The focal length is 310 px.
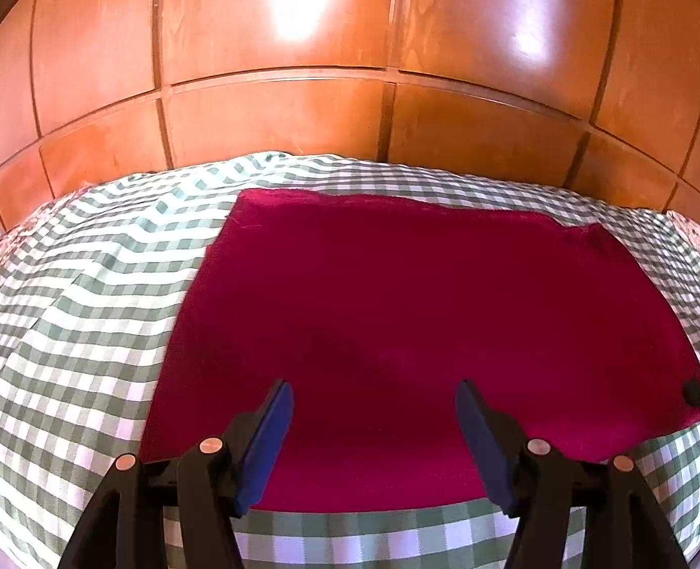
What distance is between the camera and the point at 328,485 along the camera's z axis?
0.131 metres

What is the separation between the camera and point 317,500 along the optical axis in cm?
12.6

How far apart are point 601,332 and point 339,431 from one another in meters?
0.231

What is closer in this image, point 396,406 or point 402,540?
point 402,540

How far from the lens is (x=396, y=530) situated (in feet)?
0.385

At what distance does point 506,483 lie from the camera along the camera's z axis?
5.9cm

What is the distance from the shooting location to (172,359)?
0.173 meters

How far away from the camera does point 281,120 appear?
0.464 metres

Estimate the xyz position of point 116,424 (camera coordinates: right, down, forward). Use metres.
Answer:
(-0.159, 0.089, 0.149)

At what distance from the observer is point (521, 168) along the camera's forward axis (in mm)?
500

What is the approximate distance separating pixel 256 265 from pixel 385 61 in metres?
0.388

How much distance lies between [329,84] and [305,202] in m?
0.271

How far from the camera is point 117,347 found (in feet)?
0.643

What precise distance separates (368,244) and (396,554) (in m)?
0.227

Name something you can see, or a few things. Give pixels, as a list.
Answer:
- green-checked bedcover (66,334)

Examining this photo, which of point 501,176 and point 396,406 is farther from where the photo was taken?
point 501,176

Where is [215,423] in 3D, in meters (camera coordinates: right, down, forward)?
(-0.075, 0.075, 0.148)
